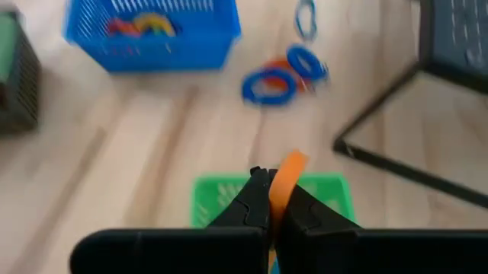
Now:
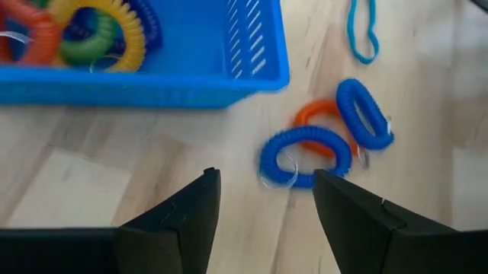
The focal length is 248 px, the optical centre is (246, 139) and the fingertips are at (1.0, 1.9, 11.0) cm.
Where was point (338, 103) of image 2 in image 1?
[287, 58]
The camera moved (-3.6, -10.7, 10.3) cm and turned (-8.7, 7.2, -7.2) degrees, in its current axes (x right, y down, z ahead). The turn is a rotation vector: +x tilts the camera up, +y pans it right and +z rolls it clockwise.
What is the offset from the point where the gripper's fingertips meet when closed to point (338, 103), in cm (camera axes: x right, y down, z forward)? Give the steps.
Same point in image 1: (287, 58)
Lens distortion: small
Corrected for the turn = (287, 58) rotated by (8.7, -7.2, 7.2) degrees = (270, 20)
Shift in y = 20 - 103 = -83 px
Pixels from centre = 20 - 139 = -119 px
Depth = (focal length × move down - pixels from centre × move ahead) / shift = (248 × (-10.7) - (-119) × 10.3) / (-83) = (-2653.6 - (-1225.7)) / (-83) = -1427.9 / (-83) = 17.2 cm
Right of the camera = (x - centre x) × depth / focal length = (338 - 246) × 17.2 / 248 = 6.4 cm
Down from the camera = (y - centre y) × depth / focal length = (103 - 139) × 17.2 / 248 = -2.5 cm
From the fingertips = (right, down, depth) - fingertips = (6.4, -2.5, 17.2) - (1.0, 1.9, 11.0) = (5.4, -4.4, 6.2) cm
Between the fingers? no
